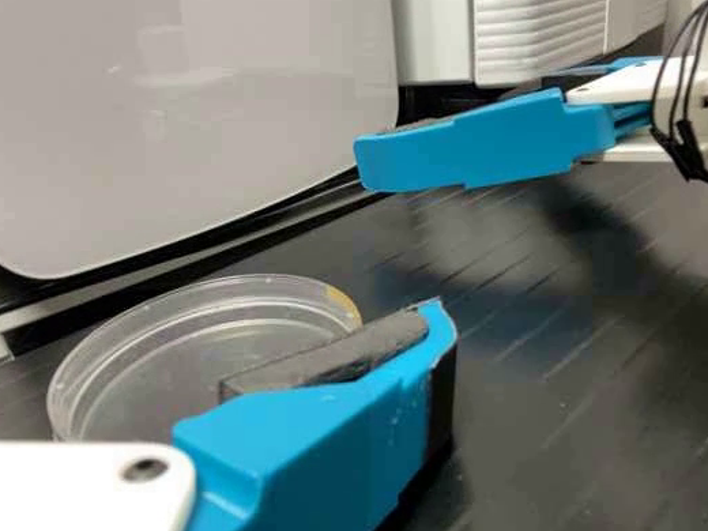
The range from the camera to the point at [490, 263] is 10 inches.
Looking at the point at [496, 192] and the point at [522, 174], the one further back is the point at [496, 192].
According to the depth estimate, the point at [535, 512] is 5 inches from the camera.
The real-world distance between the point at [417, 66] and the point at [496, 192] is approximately 5 inches.
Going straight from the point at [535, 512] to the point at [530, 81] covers 12 inches.
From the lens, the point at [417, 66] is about 16 inches away.
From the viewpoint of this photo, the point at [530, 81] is 15 inches away.
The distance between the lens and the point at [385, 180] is 11 inches.
